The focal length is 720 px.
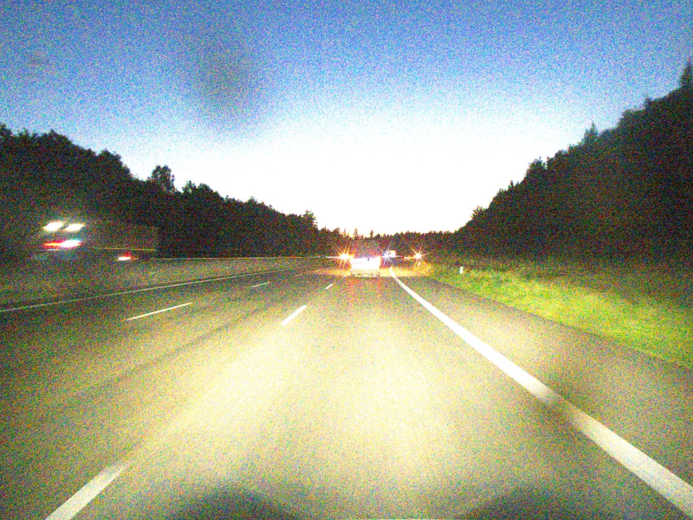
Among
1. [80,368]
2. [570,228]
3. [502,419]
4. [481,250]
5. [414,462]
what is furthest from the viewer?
[481,250]

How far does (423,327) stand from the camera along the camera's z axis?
15.8 m

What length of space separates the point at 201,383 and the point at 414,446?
140 inches

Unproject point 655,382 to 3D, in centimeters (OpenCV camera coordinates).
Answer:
(393, 149, 896)

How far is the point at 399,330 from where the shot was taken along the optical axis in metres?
14.9

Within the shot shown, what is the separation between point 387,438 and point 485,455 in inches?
36.1

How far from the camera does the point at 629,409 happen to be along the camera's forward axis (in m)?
7.29

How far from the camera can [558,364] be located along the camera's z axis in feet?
34.1

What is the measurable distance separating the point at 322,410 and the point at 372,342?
573 cm

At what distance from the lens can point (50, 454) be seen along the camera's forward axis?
5558mm

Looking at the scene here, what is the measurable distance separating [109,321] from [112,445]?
10705 mm

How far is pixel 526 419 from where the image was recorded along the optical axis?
6868mm

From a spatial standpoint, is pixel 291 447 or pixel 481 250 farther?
pixel 481 250

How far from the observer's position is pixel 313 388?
841cm

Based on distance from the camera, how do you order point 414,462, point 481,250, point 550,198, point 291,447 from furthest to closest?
1. point 481,250
2. point 550,198
3. point 291,447
4. point 414,462

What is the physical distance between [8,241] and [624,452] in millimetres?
76851

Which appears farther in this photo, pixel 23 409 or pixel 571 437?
pixel 23 409

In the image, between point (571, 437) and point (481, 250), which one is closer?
point (571, 437)

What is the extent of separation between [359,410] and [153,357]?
4554 millimetres

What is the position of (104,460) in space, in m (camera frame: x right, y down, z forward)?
(-1.80, 1.42, 5.43)

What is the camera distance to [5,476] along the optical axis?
197 inches

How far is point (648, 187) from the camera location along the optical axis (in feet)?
122

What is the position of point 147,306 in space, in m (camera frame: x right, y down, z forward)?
(-5.59, 1.26, 20.43)
